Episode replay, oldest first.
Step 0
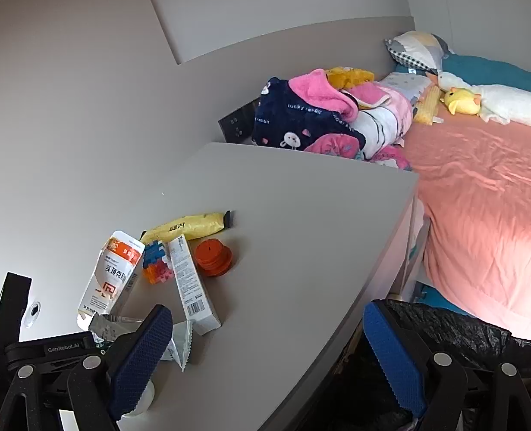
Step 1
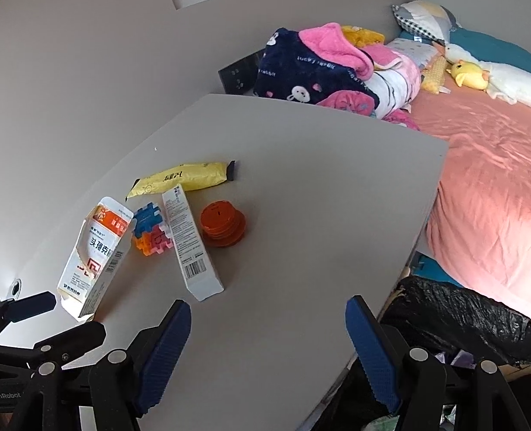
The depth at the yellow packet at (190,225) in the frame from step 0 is 34.8cm.
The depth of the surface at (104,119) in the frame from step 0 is 43.2cm.
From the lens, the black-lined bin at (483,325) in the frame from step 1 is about 22.1cm away.
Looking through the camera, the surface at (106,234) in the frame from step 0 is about 46.4cm away.
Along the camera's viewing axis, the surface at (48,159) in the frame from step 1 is 33.5cm out.
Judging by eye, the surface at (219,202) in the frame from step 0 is 41.8cm from the camera.
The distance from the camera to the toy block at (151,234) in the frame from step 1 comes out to 25.6cm.
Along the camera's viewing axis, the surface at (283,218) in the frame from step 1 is 26.2cm out.
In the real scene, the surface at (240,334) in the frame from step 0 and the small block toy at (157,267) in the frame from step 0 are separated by 14.1cm, point to point.
